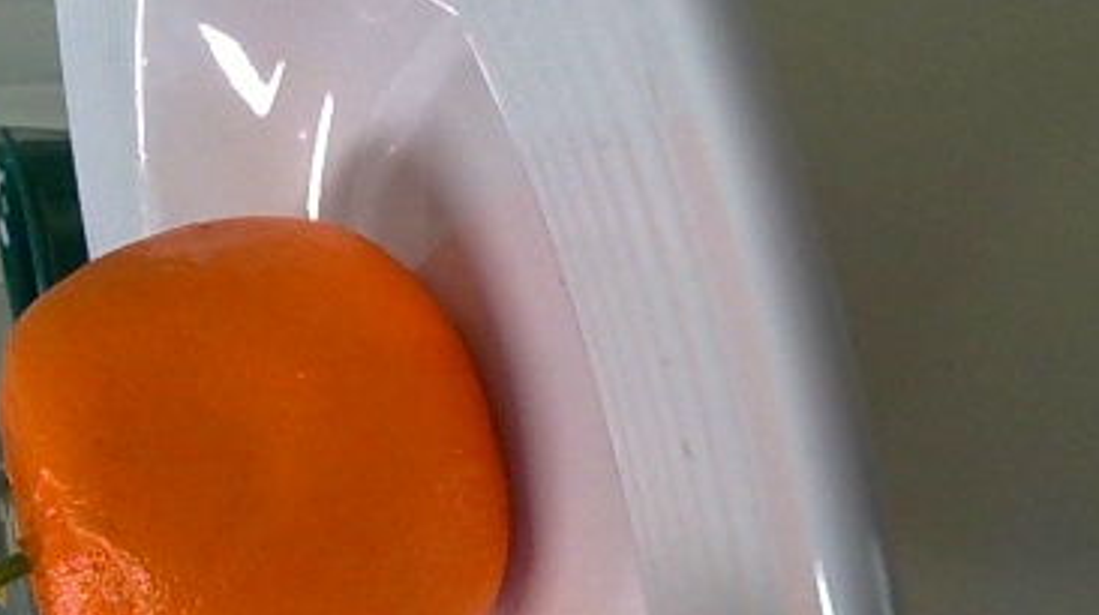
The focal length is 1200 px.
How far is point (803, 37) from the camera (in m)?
0.149
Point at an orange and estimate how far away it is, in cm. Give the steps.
Location: (253, 454)
Opposite edges: (31, 558), (494, 442)
Apparent size = sqrt((494 - 31)^2 + (558 - 442)^2) = 477 px
Physical size: about 5.4 cm
Distance from the camera = focal length * physical size / apparent size = 1200 * 5.4 / 477 = 13.6 cm
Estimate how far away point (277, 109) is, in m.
0.180
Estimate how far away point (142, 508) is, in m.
0.124
